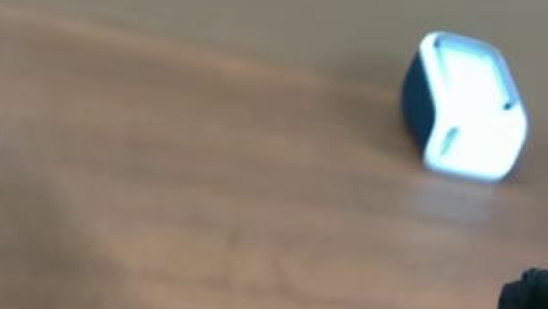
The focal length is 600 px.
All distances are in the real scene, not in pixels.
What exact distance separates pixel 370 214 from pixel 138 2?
0.318 meters

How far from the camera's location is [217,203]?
1.411ft

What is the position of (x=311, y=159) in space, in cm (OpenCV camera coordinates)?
(3.1, 0.3, 51.8)

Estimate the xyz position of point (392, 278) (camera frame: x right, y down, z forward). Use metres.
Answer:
(0.079, 0.083, 0.424)

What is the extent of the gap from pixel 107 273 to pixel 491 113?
0.373 meters

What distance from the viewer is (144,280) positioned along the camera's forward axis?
0.352 metres

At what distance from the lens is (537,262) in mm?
493

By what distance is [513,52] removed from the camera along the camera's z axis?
0.683m

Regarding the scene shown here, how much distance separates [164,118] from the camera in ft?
1.640

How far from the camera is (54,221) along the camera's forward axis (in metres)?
0.365

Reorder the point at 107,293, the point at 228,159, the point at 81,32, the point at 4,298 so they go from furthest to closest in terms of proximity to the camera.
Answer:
the point at 81,32 > the point at 228,159 > the point at 107,293 > the point at 4,298

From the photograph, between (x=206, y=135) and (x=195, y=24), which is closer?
(x=206, y=135)

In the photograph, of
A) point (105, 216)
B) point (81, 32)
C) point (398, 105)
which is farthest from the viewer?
point (398, 105)

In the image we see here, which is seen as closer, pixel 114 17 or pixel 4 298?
pixel 4 298

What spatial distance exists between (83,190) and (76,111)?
0.097m

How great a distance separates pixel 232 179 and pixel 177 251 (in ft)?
0.313

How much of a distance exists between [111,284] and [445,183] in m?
0.329

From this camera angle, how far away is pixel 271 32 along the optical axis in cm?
63.6

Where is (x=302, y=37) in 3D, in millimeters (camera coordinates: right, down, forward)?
(30, -127, 643)

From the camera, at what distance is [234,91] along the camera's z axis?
578mm

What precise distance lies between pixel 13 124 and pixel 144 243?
5.75 inches

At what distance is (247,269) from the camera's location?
0.386 metres

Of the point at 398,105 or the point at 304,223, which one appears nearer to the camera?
the point at 304,223
